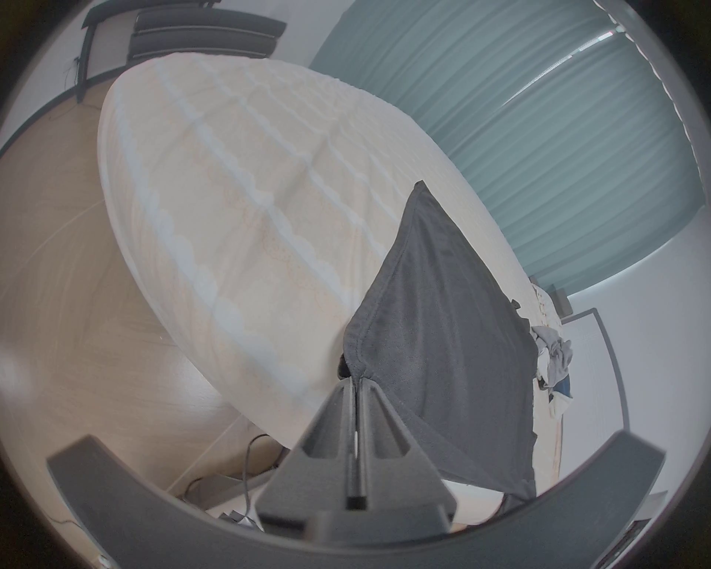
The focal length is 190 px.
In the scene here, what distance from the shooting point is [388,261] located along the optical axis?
8.00 inches

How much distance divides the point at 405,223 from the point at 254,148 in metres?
0.209

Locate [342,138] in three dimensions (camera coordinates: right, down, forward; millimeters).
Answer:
(-18, -239, 268)

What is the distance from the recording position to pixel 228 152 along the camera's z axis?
13.9 centimetres

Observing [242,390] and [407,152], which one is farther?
[407,152]

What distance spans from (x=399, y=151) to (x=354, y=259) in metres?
0.401

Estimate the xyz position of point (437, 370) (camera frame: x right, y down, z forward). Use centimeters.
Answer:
(8.6, 8.8, 17.8)

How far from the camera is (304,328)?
12.9 centimetres

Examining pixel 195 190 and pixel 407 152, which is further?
pixel 407 152

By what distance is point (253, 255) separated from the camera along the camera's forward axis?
0.125m

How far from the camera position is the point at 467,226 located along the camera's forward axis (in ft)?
1.546

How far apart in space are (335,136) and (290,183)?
6.53 inches

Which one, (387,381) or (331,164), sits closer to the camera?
(387,381)

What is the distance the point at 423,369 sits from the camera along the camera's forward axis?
0.166 m

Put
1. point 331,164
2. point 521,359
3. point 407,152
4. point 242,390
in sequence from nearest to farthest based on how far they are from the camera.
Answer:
1. point 242,390
2. point 331,164
3. point 521,359
4. point 407,152

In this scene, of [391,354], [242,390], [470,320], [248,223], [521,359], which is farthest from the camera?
[521,359]

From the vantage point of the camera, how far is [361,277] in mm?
174

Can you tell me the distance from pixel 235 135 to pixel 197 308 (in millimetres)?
179

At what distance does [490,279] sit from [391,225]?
308 millimetres

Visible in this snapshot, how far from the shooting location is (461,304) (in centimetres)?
25.9

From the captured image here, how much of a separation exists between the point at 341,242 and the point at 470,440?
0.271 meters

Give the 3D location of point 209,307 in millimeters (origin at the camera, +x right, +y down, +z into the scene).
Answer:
(-92, 15, 104)

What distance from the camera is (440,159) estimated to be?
0.768 metres
